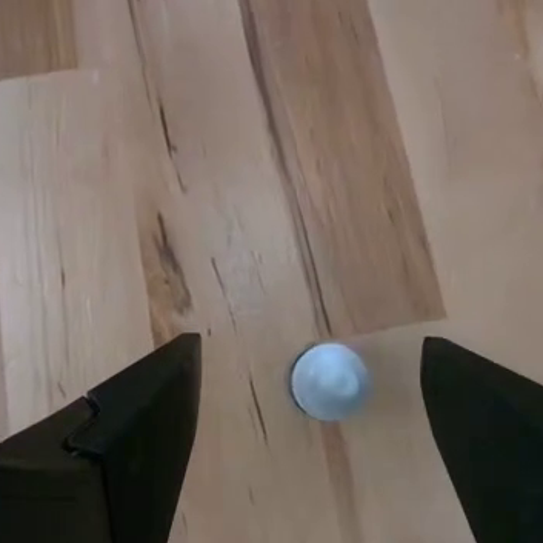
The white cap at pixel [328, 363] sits 0.3 centimetres from the gripper's fingertips.
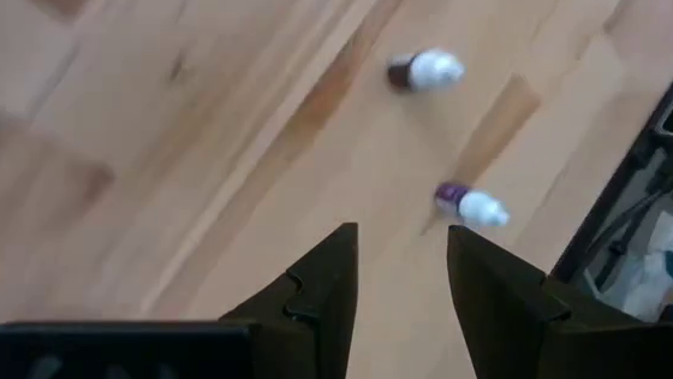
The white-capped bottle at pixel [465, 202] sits 10.5 centimetres from the gripper's fingertips.
